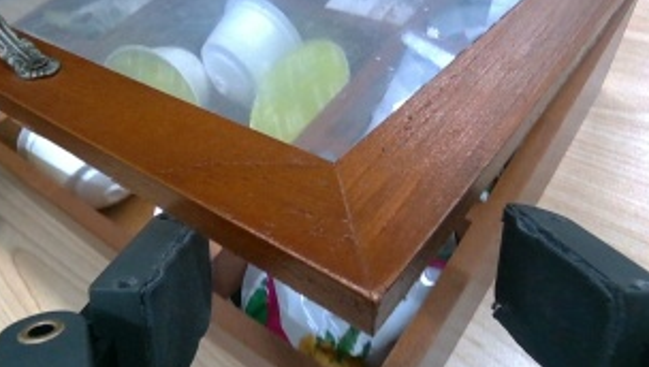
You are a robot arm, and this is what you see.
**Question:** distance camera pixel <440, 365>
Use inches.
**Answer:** 5.6

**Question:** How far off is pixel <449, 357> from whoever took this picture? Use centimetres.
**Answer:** 15.2

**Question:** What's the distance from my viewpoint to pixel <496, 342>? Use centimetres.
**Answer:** 15.4

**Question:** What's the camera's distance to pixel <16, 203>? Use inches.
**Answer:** 9.2

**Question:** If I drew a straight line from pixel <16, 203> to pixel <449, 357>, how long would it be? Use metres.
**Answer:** 0.220

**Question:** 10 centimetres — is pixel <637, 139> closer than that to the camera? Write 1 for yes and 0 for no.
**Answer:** 0

